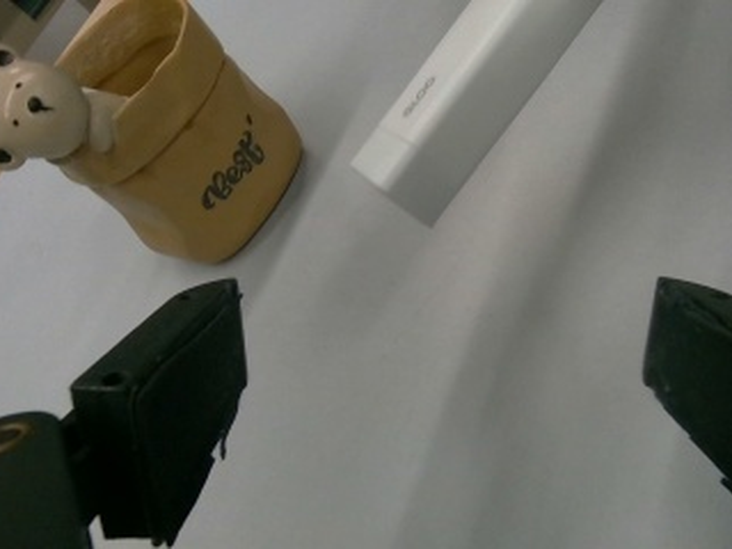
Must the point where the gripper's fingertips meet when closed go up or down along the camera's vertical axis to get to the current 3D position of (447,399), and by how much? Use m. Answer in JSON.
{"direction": "down", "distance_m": 0.034}

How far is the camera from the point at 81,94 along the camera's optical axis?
154mm

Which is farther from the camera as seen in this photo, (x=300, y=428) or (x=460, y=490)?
(x=300, y=428)

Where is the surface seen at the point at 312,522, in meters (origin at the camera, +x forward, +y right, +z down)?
(0.162, -0.017, 0.081)

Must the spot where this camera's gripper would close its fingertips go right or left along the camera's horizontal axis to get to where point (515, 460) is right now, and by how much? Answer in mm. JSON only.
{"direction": "right", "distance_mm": 28}

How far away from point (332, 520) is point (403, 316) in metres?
0.071

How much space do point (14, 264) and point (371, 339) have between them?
0.244 metres

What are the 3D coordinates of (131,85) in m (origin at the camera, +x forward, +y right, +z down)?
(0.216, -0.100, -0.081)

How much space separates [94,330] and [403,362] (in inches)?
6.41

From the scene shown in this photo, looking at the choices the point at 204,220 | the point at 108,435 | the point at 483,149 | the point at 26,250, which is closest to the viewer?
the point at 108,435

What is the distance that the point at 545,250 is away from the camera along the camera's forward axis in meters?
0.165

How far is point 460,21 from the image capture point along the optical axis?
108 millimetres

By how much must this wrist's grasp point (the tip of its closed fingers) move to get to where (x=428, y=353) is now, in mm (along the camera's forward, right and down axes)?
(56, 5, 20)

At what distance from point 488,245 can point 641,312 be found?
0.054 meters

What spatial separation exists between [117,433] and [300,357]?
0.126 metres

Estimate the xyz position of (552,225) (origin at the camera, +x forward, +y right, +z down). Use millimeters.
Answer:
(167, 64, -17)

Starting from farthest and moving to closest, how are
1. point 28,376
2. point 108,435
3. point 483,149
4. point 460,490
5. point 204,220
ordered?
point 28,376 → point 204,220 → point 460,490 → point 483,149 → point 108,435

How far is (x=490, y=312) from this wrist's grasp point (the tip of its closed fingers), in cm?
5.9

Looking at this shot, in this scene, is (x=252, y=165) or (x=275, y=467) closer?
(x=275, y=467)

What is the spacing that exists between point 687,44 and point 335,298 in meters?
0.160

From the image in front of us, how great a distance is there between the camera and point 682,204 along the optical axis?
0.151 meters

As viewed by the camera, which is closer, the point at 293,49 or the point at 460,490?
the point at 460,490

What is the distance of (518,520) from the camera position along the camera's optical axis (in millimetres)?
136

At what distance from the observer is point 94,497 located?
66 mm

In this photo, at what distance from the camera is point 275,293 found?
0.207m

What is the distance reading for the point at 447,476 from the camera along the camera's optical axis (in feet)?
0.490

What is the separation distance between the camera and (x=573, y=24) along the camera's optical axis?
0.104 meters
